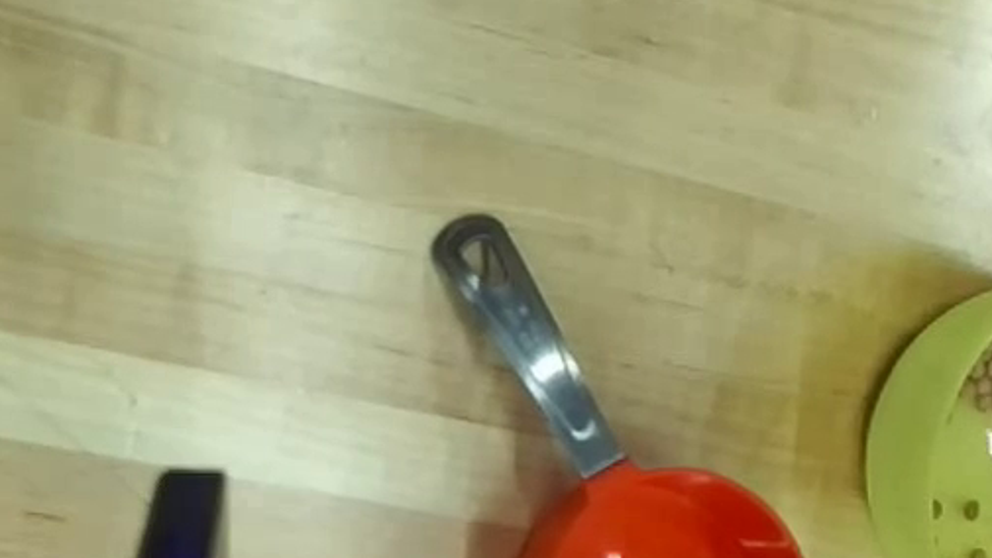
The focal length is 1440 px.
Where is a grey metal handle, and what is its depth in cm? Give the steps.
Pixel: (476, 256)
Opposite edges: (453, 220), (608, 466)
Size in the image = sqrt((608 - 453)**2 + (466 - 220)**2) = 291 px
True size ~ 7.7 cm
Distance = focal length * true size / size in the image = 1440 * 7.7 / 291 = 38.1 cm
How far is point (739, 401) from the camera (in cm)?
41.7
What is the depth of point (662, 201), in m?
0.403
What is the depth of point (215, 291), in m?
0.372
